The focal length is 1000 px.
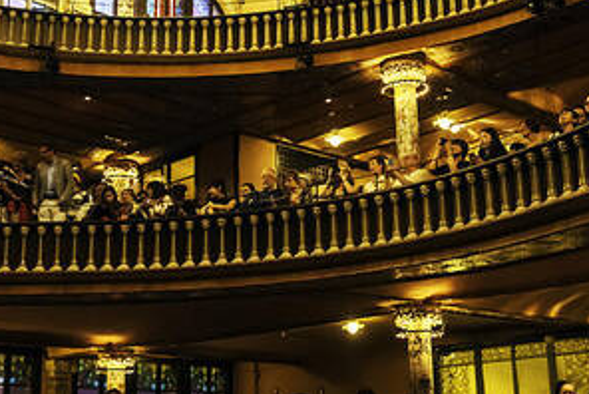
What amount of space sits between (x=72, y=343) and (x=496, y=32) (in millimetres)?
10334

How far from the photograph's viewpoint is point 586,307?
58.0ft

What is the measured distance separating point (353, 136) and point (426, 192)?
22.9 ft

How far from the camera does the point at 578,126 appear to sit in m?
12.1

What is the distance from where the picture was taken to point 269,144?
67.2 feet

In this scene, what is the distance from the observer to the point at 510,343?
20.3m

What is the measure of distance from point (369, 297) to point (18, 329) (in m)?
6.64

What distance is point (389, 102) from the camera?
1910 cm

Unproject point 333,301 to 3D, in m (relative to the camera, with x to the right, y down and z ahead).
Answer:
(0.62, 1.67, 16.11)

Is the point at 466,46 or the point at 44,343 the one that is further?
the point at 44,343

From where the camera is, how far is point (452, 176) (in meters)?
13.6

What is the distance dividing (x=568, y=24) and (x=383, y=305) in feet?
17.9

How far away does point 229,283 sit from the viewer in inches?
593

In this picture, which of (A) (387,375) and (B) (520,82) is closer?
(B) (520,82)

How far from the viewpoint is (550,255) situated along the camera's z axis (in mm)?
13123

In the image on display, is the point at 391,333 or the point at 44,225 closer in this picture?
the point at 44,225

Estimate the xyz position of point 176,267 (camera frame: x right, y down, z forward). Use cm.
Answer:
(-178, 106, 1510)

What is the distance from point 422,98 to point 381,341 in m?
5.32

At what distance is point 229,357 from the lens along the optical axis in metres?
23.2

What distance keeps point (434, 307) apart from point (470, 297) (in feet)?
2.13

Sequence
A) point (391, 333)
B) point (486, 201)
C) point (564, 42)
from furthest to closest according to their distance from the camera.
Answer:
1. point (391, 333)
2. point (564, 42)
3. point (486, 201)

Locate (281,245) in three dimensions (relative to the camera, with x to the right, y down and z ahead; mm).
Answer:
(-193, 726, 14957)

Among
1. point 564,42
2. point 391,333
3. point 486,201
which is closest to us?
point 486,201
